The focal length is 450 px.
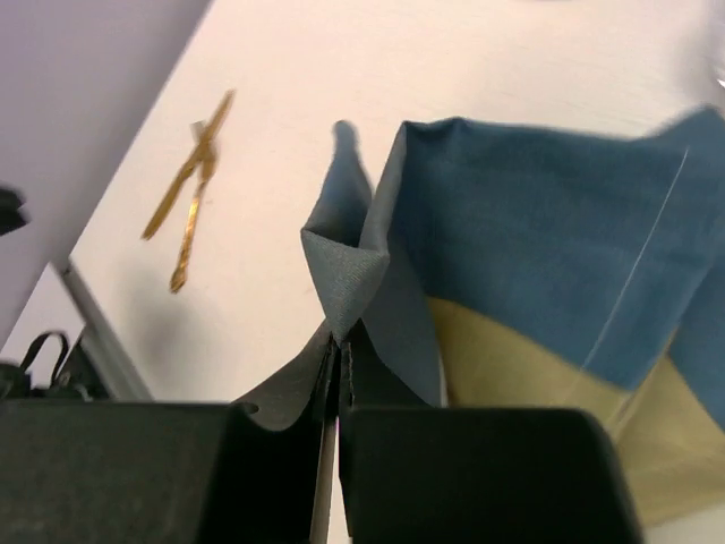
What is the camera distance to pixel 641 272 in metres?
0.258

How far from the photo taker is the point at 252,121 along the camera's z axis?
1.677 ft

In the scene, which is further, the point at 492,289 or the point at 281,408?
the point at 492,289

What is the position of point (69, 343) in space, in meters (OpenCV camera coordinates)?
(-0.398, 0.089, 0.597)

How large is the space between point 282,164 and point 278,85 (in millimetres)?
111

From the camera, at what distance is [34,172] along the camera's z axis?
0.637m

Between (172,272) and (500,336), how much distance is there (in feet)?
1.276

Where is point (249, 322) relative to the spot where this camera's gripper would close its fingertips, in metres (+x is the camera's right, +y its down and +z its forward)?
(-0.103, 0.025, 0.278)

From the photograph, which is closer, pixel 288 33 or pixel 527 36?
pixel 527 36

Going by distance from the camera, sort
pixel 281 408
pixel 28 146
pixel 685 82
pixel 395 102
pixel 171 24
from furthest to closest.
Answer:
pixel 171 24 → pixel 28 146 → pixel 395 102 → pixel 685 82 → pixel 281 408

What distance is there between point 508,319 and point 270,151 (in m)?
0.316

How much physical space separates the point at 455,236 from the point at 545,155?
83 millimetres

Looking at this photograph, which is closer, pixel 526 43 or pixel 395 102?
pixel 526 43

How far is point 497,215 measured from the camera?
319 mm

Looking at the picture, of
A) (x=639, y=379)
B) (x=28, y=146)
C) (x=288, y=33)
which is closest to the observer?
(x=639, y=379)

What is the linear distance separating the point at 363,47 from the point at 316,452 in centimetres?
46.5

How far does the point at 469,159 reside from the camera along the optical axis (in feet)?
1.117

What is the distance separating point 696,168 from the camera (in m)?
0.259

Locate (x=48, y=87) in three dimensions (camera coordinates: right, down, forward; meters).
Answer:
(-0.433, -0.263, 0.603)

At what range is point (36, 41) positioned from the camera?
57.5cm

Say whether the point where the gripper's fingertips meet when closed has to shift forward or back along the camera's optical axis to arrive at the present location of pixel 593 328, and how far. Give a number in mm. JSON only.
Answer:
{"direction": "forward", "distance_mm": 115}

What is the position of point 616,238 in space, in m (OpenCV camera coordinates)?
(0.157, -0.025, 0.271)

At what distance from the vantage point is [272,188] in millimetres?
461

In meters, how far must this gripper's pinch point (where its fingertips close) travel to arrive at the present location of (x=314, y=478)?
0.091

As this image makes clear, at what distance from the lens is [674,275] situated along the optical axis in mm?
249

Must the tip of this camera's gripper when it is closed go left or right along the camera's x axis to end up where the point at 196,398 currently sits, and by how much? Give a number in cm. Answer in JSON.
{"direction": "left", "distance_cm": 16.0}

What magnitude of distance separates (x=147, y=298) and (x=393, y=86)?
374mm
